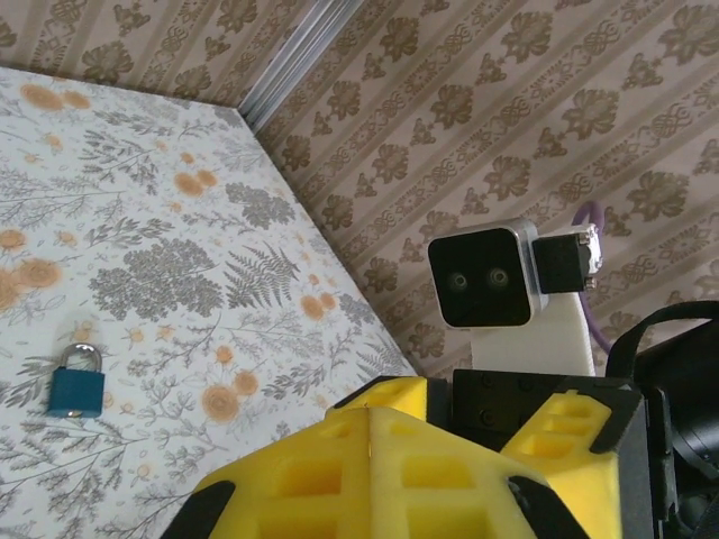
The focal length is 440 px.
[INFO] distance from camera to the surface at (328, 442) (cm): 7.5
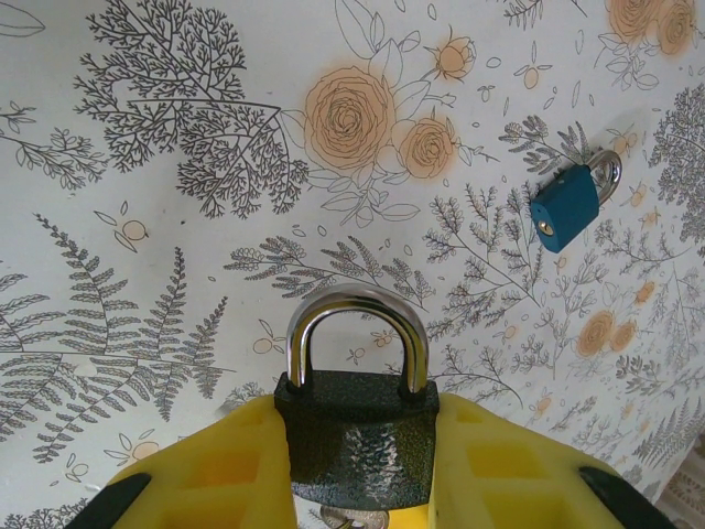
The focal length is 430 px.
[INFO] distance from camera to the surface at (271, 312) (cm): 18.8
